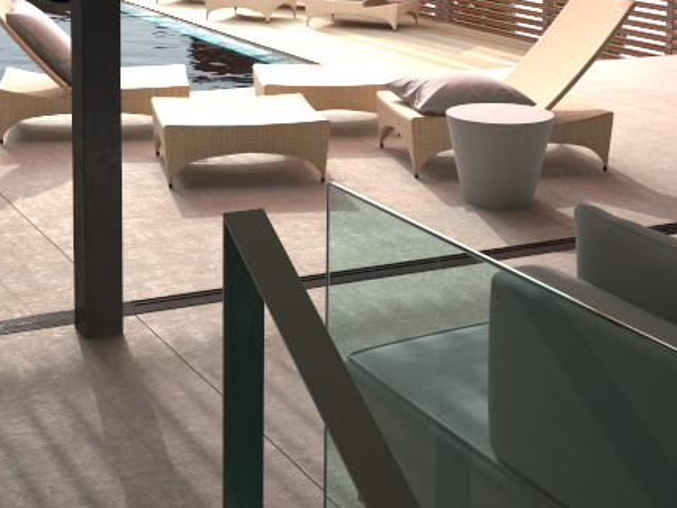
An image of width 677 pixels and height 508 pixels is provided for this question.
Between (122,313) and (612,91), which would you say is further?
(612,91)

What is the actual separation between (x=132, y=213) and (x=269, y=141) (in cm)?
80

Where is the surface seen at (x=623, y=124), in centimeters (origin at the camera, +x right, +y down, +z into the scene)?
(162, -74, 788)

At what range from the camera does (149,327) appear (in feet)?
14.9

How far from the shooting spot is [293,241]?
219 inches

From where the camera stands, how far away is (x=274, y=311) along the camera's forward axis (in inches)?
80.4

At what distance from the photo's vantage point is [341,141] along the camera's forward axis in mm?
7343

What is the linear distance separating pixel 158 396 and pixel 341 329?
5.67 feet

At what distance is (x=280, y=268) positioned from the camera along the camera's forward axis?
83.1 inches

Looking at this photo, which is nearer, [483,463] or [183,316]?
[483,463]

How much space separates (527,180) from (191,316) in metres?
1.99

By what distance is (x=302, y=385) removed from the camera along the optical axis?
4.10m

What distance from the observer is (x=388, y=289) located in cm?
221

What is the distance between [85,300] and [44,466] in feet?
2.97

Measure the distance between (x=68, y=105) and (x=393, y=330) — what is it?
5248mm

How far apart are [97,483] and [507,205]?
3.00 meters

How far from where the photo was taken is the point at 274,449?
12.1ft

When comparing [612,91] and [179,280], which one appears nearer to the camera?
[179,280]

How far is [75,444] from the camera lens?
3.70 metres

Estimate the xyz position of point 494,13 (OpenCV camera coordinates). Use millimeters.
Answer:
(1568, -2390, 13665)

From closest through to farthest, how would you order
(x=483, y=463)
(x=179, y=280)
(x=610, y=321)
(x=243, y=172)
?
(x=610, y=321), (x=483, y=463), (x=179, y=280), (x=243, y=172)

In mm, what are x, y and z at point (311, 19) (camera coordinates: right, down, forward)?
(-281, -2482, 14553)

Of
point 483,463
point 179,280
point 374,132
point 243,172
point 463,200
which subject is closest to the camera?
point 483,463
